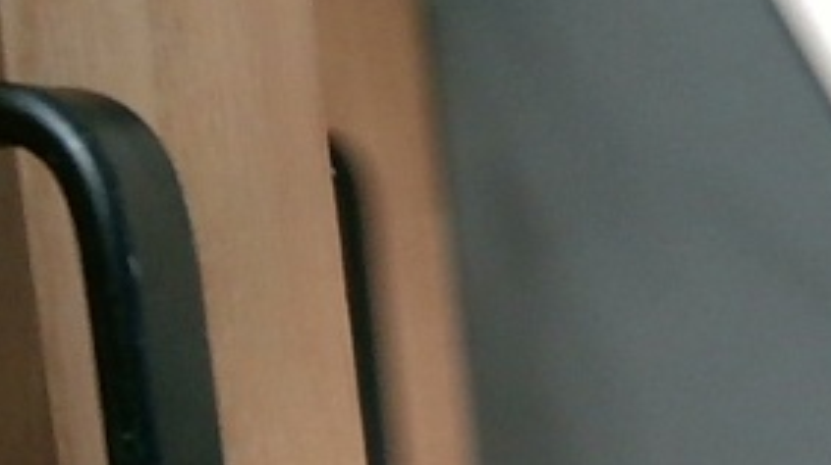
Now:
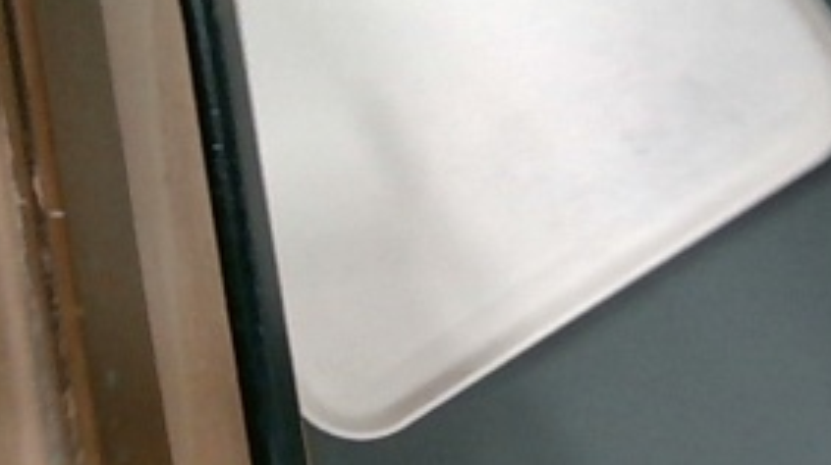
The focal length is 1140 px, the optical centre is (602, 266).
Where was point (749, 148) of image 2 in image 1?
out of view
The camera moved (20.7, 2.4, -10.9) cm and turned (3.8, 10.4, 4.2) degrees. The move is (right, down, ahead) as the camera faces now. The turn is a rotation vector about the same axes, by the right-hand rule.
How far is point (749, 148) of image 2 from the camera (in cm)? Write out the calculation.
Match in image 1: out of view, so can't triangulate
Depth by eye ≈ 46.7 cm
